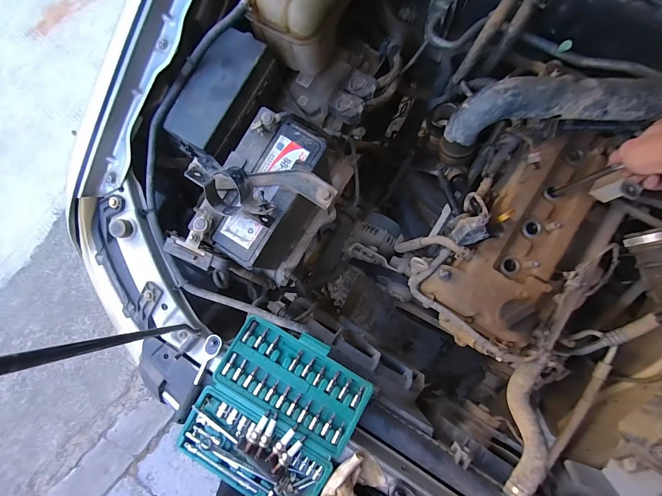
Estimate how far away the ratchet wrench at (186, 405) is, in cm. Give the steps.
Opposite edges: (218, 335), (175, 422)
True size parallel to the image plane ≈ 15.6 cm
Size in the image = √((218 - 175)² + (422 - 335)²) = 97 px
Focal length ≈ 320 px
Distance = focal length × true size / size in the image = 320 × 15.6 / 97 = 51.5 cm
